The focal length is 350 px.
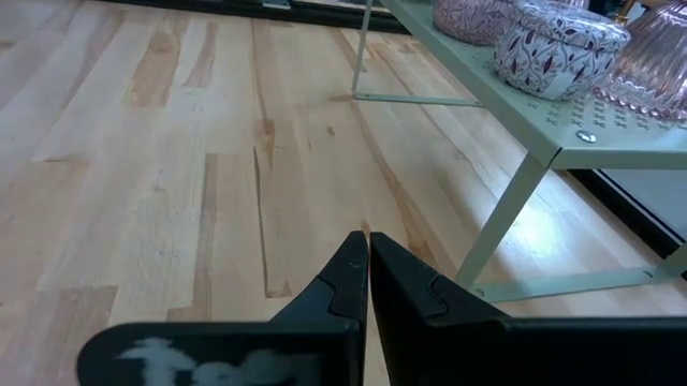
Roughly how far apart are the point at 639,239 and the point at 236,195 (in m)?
0.39

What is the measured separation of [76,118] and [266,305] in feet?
0.87

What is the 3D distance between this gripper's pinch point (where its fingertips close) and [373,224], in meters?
0.18

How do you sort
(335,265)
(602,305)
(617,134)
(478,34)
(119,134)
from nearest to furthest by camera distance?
1. (335,265)
2. (617,134)
3. (478,34)
4. (602,305)
5. (119,134)

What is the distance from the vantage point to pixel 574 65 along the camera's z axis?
0.571ft

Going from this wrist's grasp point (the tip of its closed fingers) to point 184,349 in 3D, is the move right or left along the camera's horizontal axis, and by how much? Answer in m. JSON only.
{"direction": "left", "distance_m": 0.026}

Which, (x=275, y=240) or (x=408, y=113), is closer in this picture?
(x=275, y=240)

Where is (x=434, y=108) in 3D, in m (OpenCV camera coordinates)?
(0.126, -0.112, 0.473)

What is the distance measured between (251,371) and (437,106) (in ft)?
1.60

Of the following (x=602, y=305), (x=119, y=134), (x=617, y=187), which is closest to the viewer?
(x=602, y=305)

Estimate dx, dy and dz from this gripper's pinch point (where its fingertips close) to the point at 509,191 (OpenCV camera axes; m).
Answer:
(0.081, -0.018, 0.081)

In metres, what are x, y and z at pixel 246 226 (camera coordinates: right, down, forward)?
(-0.072, 0.027, 0.264)

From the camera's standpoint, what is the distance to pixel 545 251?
0.30 m

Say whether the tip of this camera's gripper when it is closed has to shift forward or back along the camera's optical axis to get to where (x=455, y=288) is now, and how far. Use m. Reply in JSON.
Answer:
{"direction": "back", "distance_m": 0.039}

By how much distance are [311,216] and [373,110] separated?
204 mm

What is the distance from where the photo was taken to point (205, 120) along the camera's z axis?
358 mm

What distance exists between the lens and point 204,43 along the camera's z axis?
501 millimetres

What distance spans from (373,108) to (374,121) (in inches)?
1.22

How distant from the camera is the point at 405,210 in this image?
0.31 m

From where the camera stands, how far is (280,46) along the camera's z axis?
54.2 centimetres

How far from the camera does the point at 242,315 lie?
0.21 m

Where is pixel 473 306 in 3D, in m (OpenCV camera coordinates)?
(0.024, 0.021, 0.063)

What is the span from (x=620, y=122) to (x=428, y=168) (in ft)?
0.61

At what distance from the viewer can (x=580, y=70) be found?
0.575 feet

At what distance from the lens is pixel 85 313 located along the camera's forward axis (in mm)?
196

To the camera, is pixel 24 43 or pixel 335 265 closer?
pixel 335 265

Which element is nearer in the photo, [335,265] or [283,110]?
[335,265]
